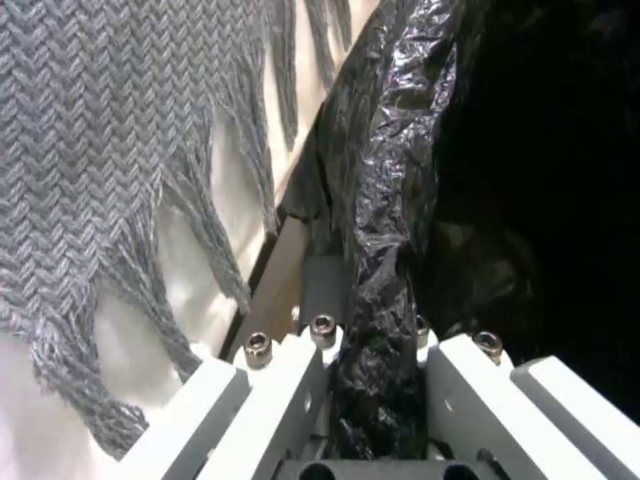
**At what distance from the camera does the point at (253, 155) appear?**
I'd estimate 25.3 cm.

**I need to know which of the point at (511, 95) and the point at (193, 240) is farther from the camera.**
The point at (193, 240) is the farther one.

**Estimate the camera's range to the point at (243, 210).**
Estimated at 26.6 cm.

**i need the depth for the point at (90, 334)**
It's 16.0 cm away.

**Which of these two is further from the camera: the point at (65, 403), the point at (272, 28)?**
The point at (272, 28) is more distant.

